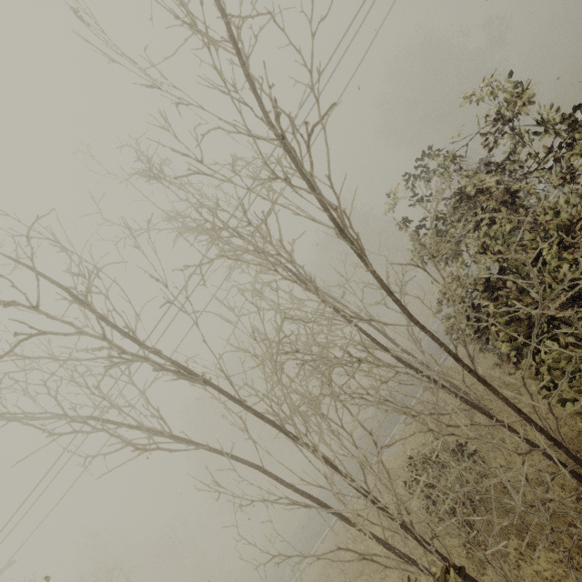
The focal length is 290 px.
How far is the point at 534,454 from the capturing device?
655 cm

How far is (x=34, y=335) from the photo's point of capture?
141 inches

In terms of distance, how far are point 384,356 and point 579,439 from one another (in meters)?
26.5

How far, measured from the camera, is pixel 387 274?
393 inches

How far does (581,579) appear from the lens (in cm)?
433

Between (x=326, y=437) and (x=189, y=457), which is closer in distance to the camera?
(x=326, y=437)

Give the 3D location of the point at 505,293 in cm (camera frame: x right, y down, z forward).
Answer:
(364, 4, 495)

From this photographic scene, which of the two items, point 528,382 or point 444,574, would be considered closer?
point 444,574

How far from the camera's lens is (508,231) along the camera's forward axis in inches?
193

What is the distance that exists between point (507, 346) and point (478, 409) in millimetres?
1217

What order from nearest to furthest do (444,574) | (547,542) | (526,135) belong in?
(444,574)
(547,542)
(526,135)

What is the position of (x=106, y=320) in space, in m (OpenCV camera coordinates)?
(-2.96, 0.47, 4.68)

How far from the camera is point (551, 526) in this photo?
352 centimetres

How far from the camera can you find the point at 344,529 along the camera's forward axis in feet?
41.8

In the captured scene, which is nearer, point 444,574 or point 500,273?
point 444,574

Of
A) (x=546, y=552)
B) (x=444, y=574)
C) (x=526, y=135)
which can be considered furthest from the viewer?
(x=526, y=135)

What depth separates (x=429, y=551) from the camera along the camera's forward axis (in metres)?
4.11
